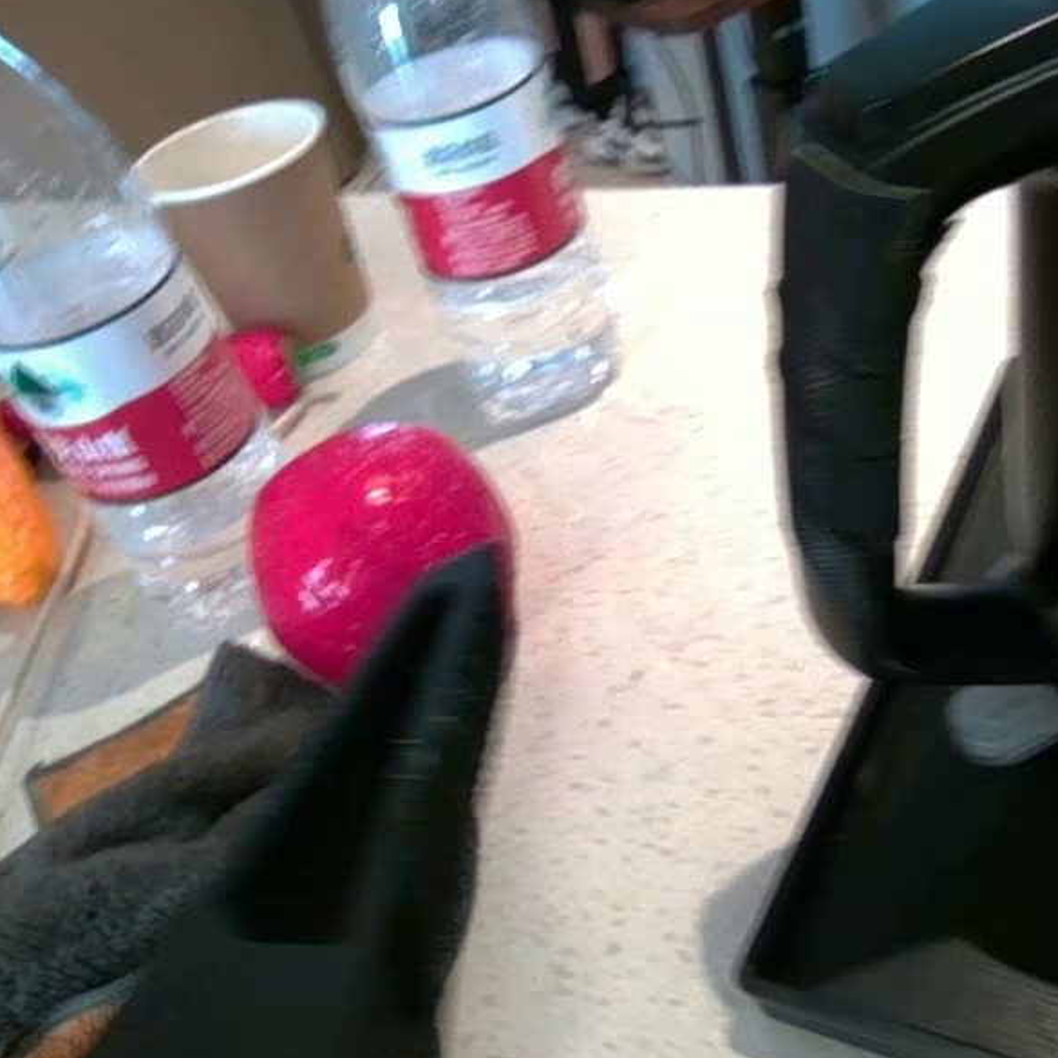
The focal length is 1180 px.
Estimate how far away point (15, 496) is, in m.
0.430
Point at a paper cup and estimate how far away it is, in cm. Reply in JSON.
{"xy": [259, 214], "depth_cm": 45.7}
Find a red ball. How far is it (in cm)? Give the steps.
Pixel: (369, 523)
Edge pixels: (265, 617), (463, 451)
Size in pixels = √((463 - 265)² + (617 - 451)²) = 258 px
Physical size ≈ 7.4 cm
Distance = focal length · physical size / size in pixels = 1180 · 7.4 / 258 = 33.8 cm
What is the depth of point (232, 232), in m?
0.459
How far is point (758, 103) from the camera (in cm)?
139.1
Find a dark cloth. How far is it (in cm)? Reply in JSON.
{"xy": [75, 881], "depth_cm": 27.9}
